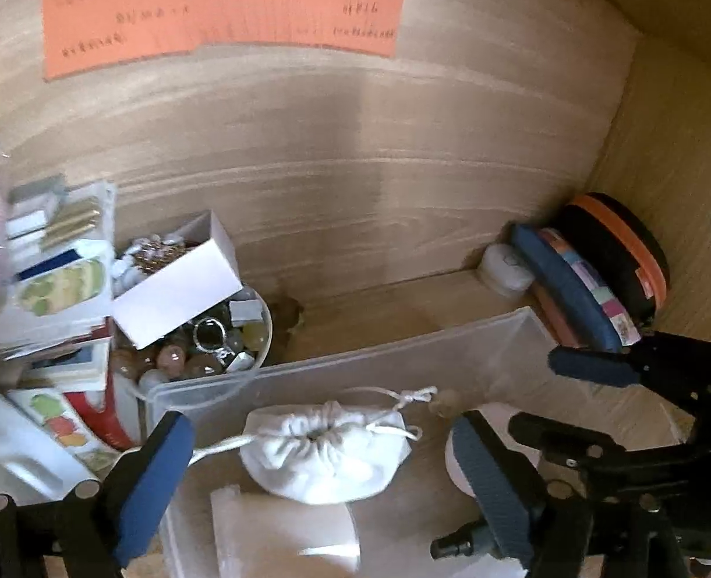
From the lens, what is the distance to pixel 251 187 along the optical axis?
225mm

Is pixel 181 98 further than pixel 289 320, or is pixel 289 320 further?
pixel 289 320

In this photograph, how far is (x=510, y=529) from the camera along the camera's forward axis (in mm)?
60

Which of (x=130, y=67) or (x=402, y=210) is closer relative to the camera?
(x=130, y=67)

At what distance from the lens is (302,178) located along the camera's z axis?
0.793 ft

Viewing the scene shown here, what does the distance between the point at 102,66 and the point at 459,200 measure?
0.295 meters

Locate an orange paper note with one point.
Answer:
(219, 11)

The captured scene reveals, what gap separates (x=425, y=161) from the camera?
274 mm

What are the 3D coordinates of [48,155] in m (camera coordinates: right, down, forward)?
(-0.148, -0.073, 0.119)

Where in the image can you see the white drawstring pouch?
[324, 457]

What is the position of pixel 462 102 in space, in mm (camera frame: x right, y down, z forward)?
(86, -149, 249)

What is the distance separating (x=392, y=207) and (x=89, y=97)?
0.768 ft

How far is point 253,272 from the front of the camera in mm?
260

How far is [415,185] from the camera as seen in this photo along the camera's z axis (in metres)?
0.286

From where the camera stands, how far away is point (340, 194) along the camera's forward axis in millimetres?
262

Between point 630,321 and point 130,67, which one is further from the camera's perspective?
point 630,321

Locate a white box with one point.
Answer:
[178,297]

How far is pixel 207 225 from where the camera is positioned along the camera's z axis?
0.710ft

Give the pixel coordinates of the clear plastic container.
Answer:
(487, 338)

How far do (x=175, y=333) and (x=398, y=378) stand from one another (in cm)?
13.7

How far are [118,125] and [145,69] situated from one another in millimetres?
33
